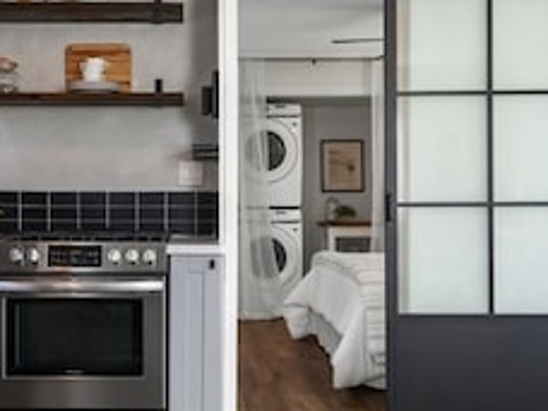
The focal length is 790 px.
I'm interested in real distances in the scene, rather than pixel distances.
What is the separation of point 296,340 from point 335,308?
46.2 inches

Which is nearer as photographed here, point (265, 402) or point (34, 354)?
point (34, 354)

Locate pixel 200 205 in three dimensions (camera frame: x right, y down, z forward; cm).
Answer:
(-38, 0, 396)

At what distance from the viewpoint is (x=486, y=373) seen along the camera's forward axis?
11.9 feet

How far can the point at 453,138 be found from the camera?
12.0 feet

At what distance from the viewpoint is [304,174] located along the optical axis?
8.15 m

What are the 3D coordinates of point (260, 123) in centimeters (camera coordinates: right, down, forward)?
(-13, -68, 662)

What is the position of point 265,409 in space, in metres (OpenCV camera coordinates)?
(-0.06, 1.02, 4.05)

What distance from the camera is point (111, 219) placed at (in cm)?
388

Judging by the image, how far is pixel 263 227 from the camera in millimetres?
6950

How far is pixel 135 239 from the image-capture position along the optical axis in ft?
10.4

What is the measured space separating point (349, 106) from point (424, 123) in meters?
4.71

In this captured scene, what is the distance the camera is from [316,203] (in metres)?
8.18

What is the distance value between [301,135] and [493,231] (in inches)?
166

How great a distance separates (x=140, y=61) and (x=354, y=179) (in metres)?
4.62

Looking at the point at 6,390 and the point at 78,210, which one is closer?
the point at 6,390

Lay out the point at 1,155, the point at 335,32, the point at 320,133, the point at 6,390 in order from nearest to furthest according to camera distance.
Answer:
the point at 6,390 < the point at 1,155 < the point at 335,32 < the point at 320,133

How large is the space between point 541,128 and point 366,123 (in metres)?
4.74

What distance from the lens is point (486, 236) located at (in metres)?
3.66

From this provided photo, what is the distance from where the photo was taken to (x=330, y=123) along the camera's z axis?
8.32 m

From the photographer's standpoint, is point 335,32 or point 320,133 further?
point 320,133

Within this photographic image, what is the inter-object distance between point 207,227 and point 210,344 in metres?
0.85

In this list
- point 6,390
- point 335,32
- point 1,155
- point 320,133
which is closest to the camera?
point 6,390
